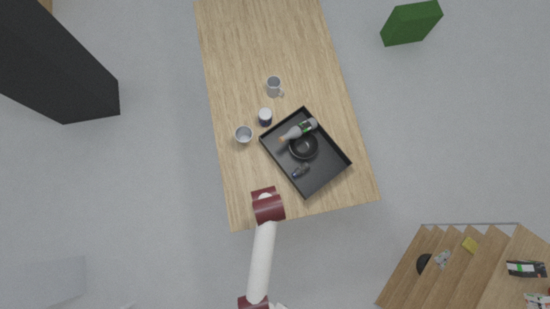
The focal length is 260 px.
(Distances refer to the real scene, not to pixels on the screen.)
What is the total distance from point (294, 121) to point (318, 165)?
0.279 metres

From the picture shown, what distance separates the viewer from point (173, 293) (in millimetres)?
2031

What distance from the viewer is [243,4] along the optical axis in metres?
1.660

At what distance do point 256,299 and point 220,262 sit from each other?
1242 mm

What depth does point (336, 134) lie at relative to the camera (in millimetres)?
1453

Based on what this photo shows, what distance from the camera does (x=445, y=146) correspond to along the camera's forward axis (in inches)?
95.62

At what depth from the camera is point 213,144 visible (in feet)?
7.726

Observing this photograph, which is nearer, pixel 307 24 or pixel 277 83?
pixel 277 83

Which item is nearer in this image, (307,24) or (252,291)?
(252,291)

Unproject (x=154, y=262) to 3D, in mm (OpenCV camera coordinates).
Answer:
(-950, 853, 2084)

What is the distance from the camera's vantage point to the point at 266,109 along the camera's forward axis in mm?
1358

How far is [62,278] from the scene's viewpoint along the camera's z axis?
1808 millimetres

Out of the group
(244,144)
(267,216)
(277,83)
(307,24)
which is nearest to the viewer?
(267,216)

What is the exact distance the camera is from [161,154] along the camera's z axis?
91.13 inches

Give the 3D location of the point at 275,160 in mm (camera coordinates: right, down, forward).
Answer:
(2, 33, 1371)

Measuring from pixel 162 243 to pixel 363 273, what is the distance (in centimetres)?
162.7

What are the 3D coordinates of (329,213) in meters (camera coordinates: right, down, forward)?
(0.459, 0.495, 2.233)

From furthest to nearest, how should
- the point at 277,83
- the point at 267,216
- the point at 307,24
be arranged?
1. the point at 307,24
2. the point at 277,83
3. the point at 267,216

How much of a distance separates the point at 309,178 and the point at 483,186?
1.932m

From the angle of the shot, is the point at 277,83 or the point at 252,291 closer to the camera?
the point at 252,291

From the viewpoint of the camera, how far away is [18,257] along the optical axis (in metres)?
2.058

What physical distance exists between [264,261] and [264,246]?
54 mm

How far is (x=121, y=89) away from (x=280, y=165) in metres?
1.961
